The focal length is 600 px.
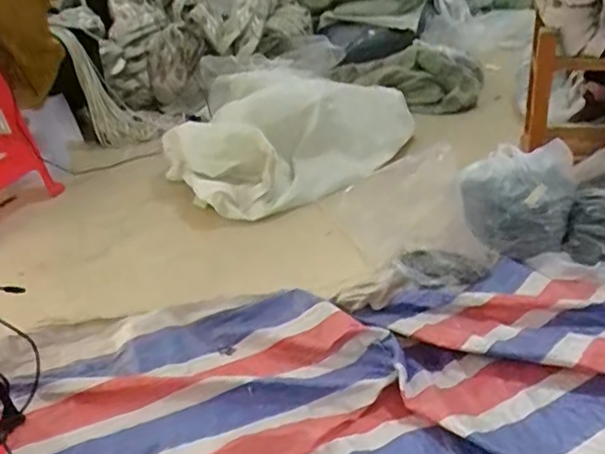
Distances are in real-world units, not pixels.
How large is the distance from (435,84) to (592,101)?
464mm

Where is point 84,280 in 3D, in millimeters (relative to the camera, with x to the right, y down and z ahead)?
(-480, 119, 1310)

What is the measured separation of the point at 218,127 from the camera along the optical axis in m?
1.66

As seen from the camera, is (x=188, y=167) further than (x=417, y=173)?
Yes

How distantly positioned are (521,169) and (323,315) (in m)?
0.55

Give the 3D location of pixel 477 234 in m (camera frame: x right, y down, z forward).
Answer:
(0.361, 0.016, 1.228)

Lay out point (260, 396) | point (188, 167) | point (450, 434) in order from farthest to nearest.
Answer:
point (188, 167)
point (260, 396)
point (450, 434)

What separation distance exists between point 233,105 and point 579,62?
2.894 ft

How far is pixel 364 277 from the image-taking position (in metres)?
1.22

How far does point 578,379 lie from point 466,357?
174 mm

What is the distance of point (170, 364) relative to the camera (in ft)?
3.46

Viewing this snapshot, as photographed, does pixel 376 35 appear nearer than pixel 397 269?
No

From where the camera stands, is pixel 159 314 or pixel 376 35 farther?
pixel 376 35

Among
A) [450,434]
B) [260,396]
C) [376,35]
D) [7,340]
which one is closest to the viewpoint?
[450,434]

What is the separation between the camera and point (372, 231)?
3.858ft

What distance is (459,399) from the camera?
36.44 inches

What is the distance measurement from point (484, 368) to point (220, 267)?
2.151ft

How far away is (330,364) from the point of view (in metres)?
1.02

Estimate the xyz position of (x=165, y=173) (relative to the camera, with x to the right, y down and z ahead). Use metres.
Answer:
(-0.396, -0.156, 1.723)

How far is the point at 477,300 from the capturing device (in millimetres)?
1088

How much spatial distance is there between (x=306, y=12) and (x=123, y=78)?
74.6 cm

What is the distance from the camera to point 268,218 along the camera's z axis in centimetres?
148.9

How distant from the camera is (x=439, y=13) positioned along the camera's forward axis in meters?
2.54
